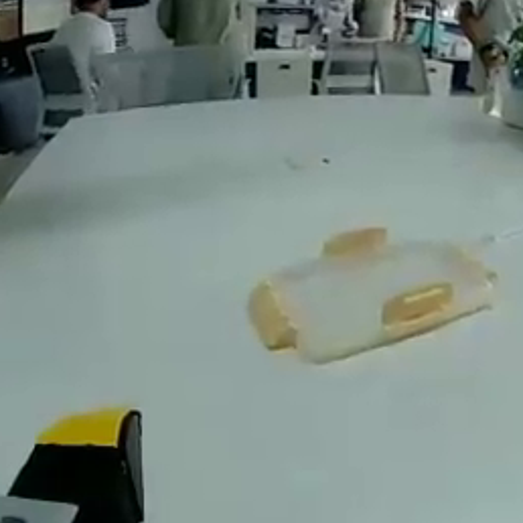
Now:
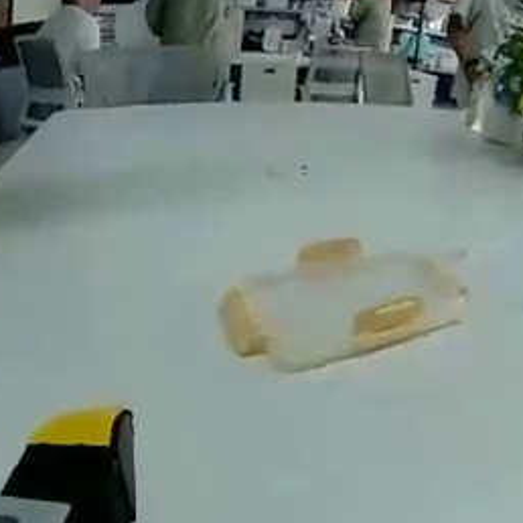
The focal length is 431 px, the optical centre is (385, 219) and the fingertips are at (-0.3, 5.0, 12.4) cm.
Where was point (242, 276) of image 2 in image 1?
[269, 271]
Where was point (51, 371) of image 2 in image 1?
[71, 376]
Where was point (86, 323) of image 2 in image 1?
[108, 325]
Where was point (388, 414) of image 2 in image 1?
[418, 402]
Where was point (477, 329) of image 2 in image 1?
[506, 313]
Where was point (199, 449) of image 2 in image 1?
[224, 444]
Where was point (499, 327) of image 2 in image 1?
out of view
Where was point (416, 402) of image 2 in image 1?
[447, 389]
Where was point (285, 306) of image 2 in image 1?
[311, 298]
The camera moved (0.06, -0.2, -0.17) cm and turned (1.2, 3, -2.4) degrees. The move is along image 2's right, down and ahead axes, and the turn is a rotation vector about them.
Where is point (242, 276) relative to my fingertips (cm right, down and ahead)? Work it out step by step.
In image 1: (269, 271)
Lens distortion: small
Corrected for the turn = (269, 271) rotated by (-1.2, -3, 2.4) degrees = (242, 276)
Disparity in x = 242 - 242 = 0 px, too small to triangulate
Depth by eye: about 35.6 cm
Right of the camera: about -12.4 cm
Down from the camera: about 4.9 cm
Offset = (right, down, depth) - fingertips = (-12.4, 4.9, 35.6) - (-0.3, 5.0, 12.4) = (-12.1, -0.1, 23.2) cm
Between the fingers? no
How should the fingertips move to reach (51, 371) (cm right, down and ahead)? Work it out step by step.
In image 1: (71, 376)
Lens distortion: too large to triangulate
Depth by eye: about 20.5 cm
Right of the camera: about -21.9 cm
Down from the camera: about 10.0 cm
Offset = (right, down, depth) - fingertips = (-21.9, 10.0, 20.5) - (-0.3, 5.0, 12.4) = (-21.6, 5.0, 8.1) cm
Between the fingers? no
